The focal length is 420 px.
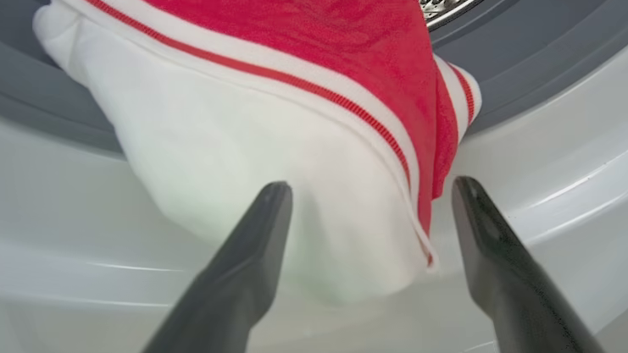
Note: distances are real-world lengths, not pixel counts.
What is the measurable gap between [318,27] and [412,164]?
4.8 cm

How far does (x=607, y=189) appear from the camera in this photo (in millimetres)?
182

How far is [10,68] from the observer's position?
13.1cm

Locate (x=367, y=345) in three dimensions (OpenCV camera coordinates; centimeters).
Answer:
(3.4, 10.5, 27.5)

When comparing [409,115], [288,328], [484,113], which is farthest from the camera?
[288,328]

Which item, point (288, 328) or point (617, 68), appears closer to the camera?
point (617, 68)

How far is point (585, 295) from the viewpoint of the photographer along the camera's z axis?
27.3 cm

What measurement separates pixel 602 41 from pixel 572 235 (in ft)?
0.358

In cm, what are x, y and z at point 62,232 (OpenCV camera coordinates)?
(-9.6, 2.1, 18.1)

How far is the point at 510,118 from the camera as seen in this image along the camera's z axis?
159 mm

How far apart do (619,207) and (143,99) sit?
0.696 feet

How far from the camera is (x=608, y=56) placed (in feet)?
0.455

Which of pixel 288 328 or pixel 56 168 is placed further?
pixel 288 328

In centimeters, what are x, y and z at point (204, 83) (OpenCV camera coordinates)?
(-2.9, -2.5, 11.4)

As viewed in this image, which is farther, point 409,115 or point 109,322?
point 109,322

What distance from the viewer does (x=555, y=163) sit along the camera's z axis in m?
0.183

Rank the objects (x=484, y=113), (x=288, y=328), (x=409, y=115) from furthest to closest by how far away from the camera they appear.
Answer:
(x=288, y=328) → (x=484, y=113) → (x=409, y=115)

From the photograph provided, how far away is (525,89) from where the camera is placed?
14.6 centimetres

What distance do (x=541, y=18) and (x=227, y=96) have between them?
121mm

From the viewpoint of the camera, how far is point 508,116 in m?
0.156

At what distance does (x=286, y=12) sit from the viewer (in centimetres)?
12.2
